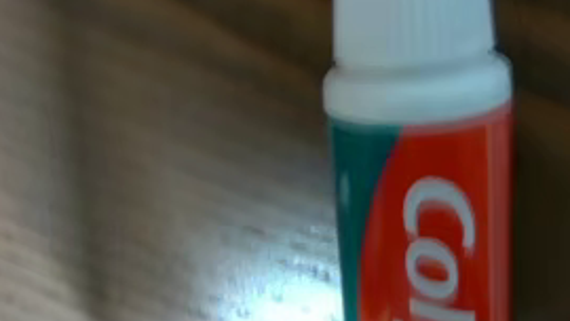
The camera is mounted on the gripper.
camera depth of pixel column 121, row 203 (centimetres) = 10.3
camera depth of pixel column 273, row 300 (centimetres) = 10.4
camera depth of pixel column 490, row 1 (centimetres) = 8.7
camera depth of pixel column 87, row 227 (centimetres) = 10.5
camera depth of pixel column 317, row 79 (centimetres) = 9.3
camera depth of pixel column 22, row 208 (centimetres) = 10.6
